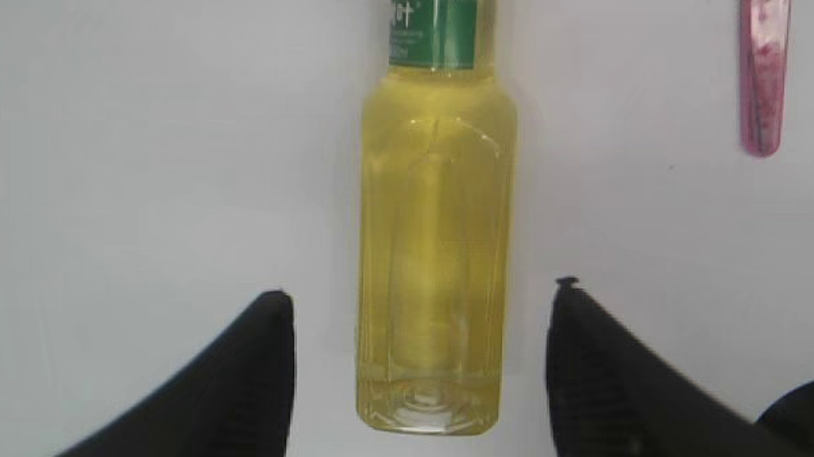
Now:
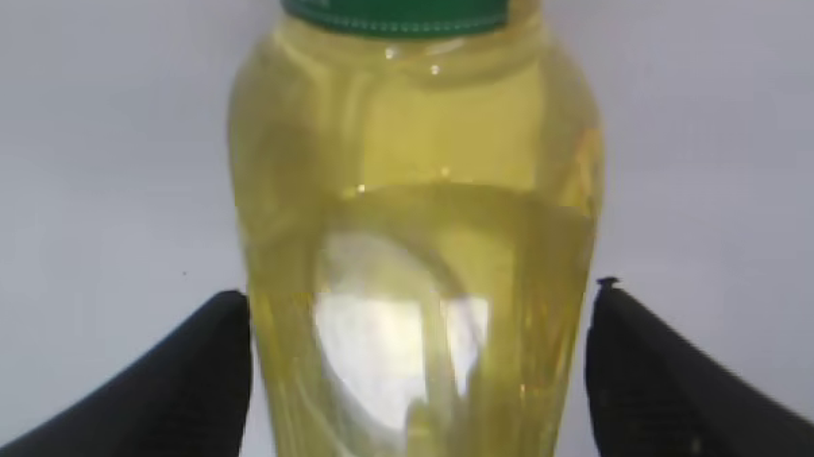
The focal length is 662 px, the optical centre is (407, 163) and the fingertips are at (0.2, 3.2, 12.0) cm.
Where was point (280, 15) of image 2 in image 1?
[387, 65]
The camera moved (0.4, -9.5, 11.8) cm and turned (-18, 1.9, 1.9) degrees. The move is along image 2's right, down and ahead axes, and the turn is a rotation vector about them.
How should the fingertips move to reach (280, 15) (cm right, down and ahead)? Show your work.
In image 1: (387, 65)
Lens distortion: small
Without the rotation = (387, 65) rotated by (18, -1.9, -1.9) degrees = (354, -165)
Shift in y = -165 - 15 = -180 px
Pixels from centre = -165 - 163 = -328 px
Depth = (focal length * move down - pixels from centre * move ahead) / shift = (662 * (-9.5) - (-328) * 11.8) / (-180) = (-6289 - (-3870.4)) / (-180) = -2418.6 / (-180) = 13.4 cm
Right of the camera = (x - centre x) * depth / focal length = (280 - 407) * 13.4 / 662 = -2.6 cm
Down from the camera = (y - centre y) * depth / focal length = (15 - 163) * 13.4 / 662 = -3.0 cm
Offset = (right, down, depth) - fingertips = (-2.6, -3.0, 13.4) - (0.2, 3.2, 12.0) = (-2.8, -6.2, 1.4) cm
Between the fingers? no
